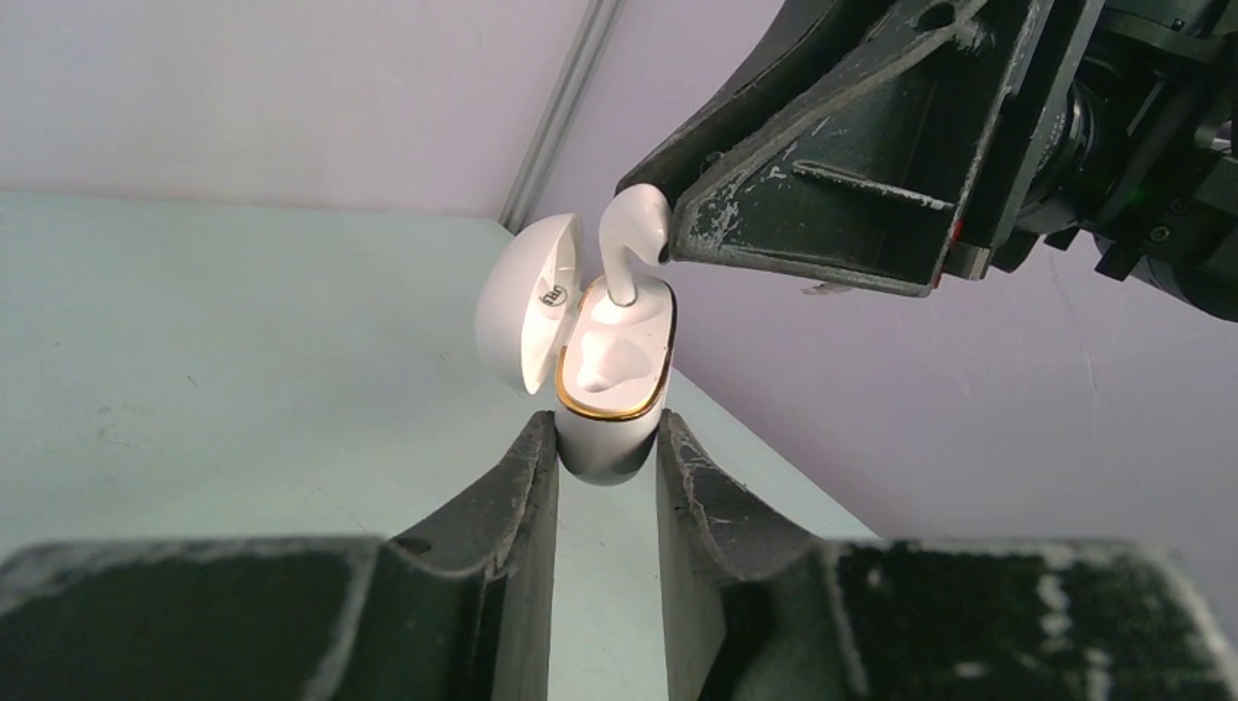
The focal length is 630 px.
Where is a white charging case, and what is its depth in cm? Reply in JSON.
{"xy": [548, 324], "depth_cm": 12.8}
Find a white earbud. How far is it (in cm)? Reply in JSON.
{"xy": [634, 227], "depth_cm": 13.4}
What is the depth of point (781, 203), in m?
0.145
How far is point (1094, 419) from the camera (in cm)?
57.1
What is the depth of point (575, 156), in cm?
84.4
